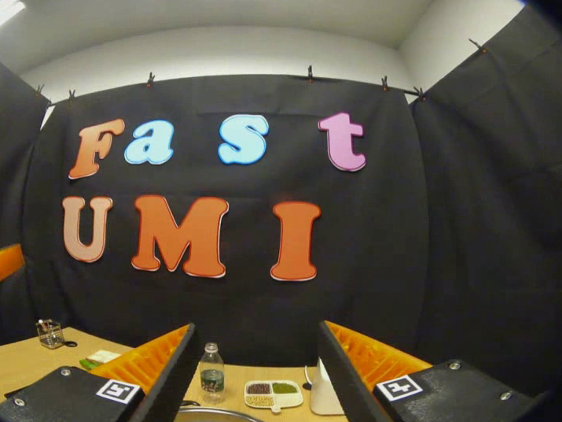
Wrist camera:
The camera is separated from the spot at (205, 73) by 1294 millimetres.
The spot at (89, 155) is at a depth of 784 millimetres.
Between the spot at (374, 182) and the spot at (362, 75), the more distant from the lens is the spot at (362, 75).
The depth at the spot at (309, 351) is 763 millimetres.
Relative to the camera, the spot at (89, 197) sits at a depth of 764 millimetres.
The actual distance between the spot at (362, 75) and the spot at (205, 73) is close to 1054 millimetres.
In this image, the depth of the spot at (362, 138) is roughly 984 millimetres.
